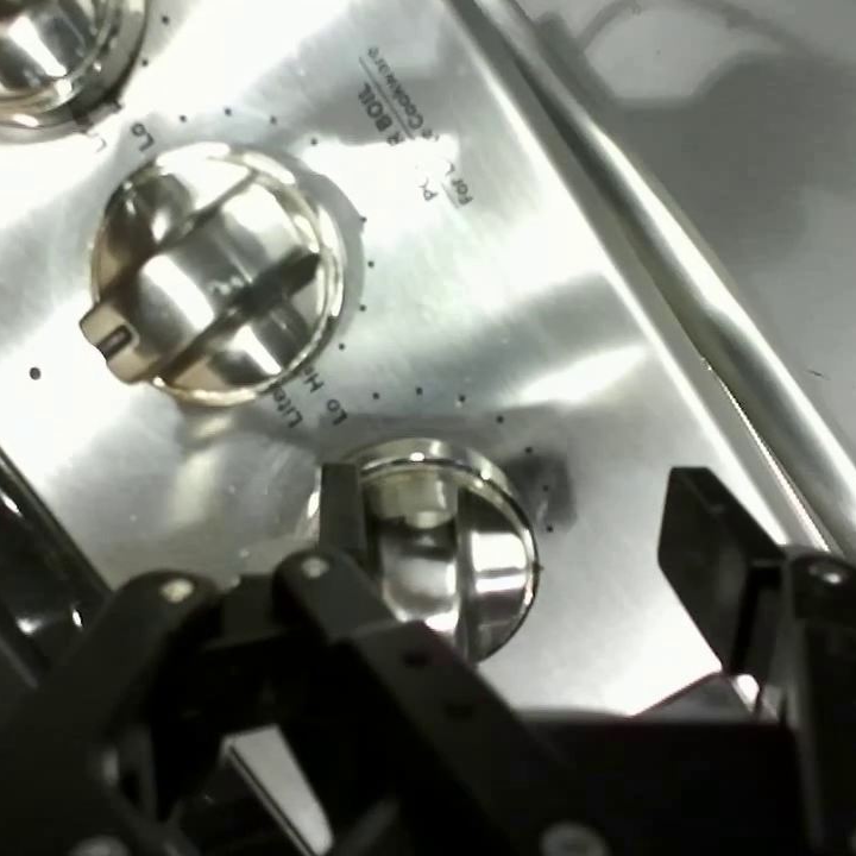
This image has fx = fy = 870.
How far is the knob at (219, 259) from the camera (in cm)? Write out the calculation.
True span ≈ 5.2 cm
Edge pixels: (189, 400), (244, 151)
Apparent span = √((244 − 189)² + (400 − 151)²) = 255 px
Distance from the camera = focal length × true span ÷ apparent span = 870 × 5.2 ÷ 255 = 17.7 cm
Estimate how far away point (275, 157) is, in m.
0.184
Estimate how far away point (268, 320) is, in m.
0.172
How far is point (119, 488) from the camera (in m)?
0.206
